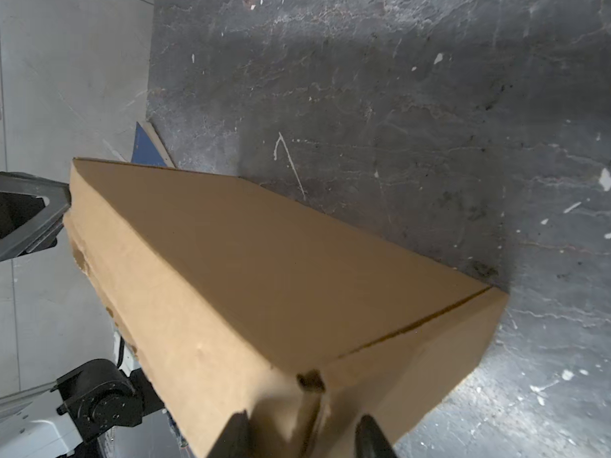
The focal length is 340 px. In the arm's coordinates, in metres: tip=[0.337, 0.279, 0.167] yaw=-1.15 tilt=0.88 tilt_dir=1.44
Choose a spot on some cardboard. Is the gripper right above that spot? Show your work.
Cardboard: pixel (277, 315)
Spot straight below the gripper: (296, 430)
Gap right in the picture ≈ -0.015 m
Gap up in the picture ≈ 0.027 m
Picture right, in the arm's axes = (cos(yaw), sin(yaw)) = (cos(-1.15), sin(-1.15)) = (0.408, -0.913)
Picture up, in the arm's axes = (-sin(yaw), cos(yaw)) = (0.913, 0.408)
Move = gap right * picture right + gap up * picture up = -0.015 * (0.408, -0.913) + 0.027 * (0.913, 0.408) = (0.019, 0.025) m
Goal = tip + move = (0.337, 0.279) + (0.019, 0.025) = (0.356, 0.304) m
Length of the move = sqrt(0.019^2 + 0.025^2) = 0.031 m
Lined up (within 0.02 m)? 0.031 >= 0.02, so no
